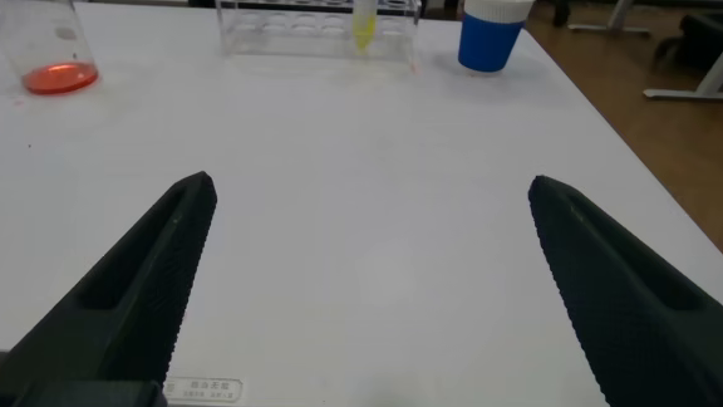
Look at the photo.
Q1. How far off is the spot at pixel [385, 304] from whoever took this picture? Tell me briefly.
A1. Around 258 millimeters.

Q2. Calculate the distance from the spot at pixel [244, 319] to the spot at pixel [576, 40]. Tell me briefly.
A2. Best guess: 3004 millimeters.

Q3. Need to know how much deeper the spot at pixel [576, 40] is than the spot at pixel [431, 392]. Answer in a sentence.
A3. Depth difference is 2420 millimeters.

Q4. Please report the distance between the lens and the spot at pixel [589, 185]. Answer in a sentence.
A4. I'd estimate 363 millimeters.

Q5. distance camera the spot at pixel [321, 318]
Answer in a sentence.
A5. The depth is 246 millimeters.

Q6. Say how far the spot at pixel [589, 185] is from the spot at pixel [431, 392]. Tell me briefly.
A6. Looks like 246 millimeters.

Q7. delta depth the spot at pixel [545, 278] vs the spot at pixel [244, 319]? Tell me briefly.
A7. Roughly 41 millimeters farther from the camera.

